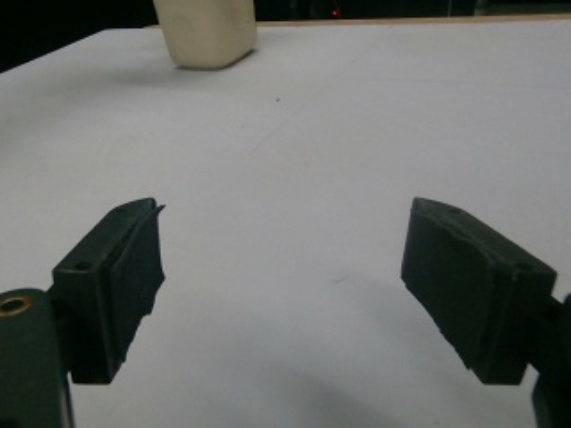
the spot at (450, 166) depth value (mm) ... 214
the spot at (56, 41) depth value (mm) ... 844
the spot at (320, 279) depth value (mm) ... 164
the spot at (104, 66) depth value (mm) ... 470
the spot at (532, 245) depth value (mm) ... 166
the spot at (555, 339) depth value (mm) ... 68
